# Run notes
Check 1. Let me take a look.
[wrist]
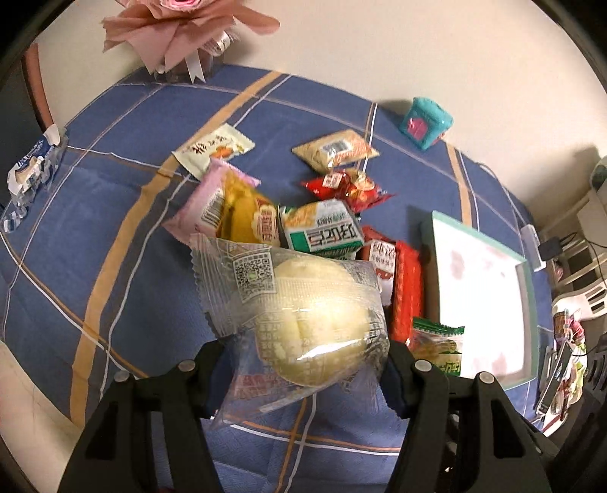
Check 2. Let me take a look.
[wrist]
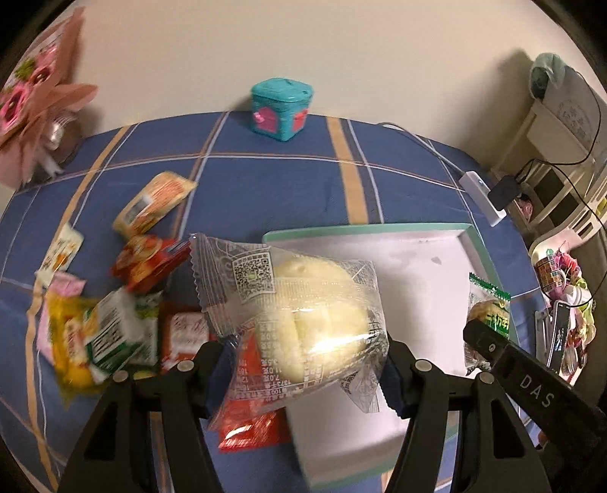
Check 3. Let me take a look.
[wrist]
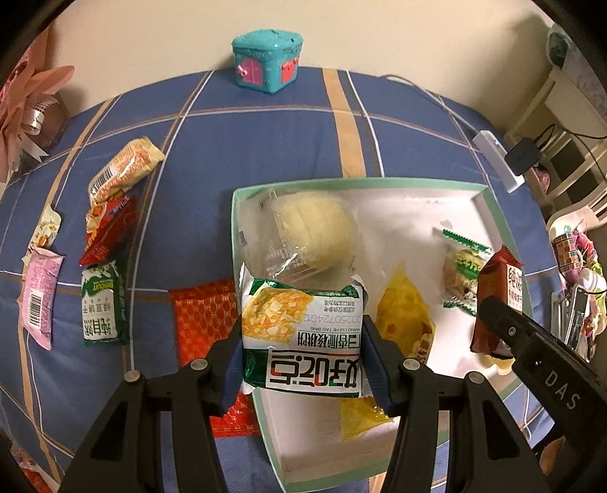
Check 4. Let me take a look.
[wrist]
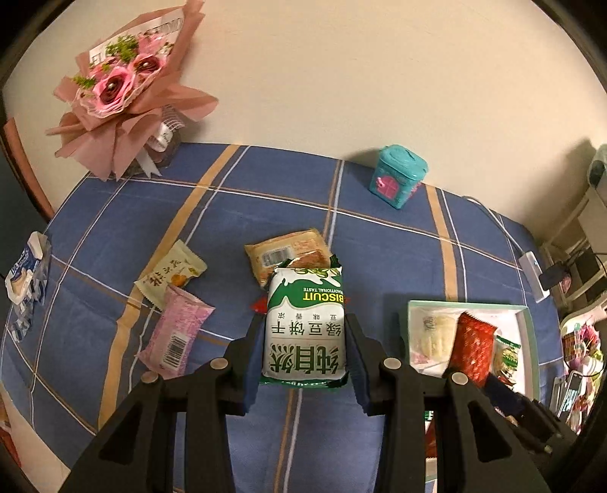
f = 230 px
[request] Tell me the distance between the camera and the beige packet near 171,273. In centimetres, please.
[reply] I'd estimate 26.0 cm.
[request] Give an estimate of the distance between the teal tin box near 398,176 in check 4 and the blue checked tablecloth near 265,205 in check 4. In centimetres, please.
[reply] Roughly 21.8 cm.
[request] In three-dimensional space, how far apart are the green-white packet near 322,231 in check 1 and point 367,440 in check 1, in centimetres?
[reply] About 20.3 cm apart.
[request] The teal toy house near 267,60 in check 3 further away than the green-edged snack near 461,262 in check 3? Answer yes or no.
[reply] Yes
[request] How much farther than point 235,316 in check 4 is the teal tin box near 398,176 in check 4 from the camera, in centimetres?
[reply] The teal tin box near 398,176 in check 4 is 7.5 cm farther back.
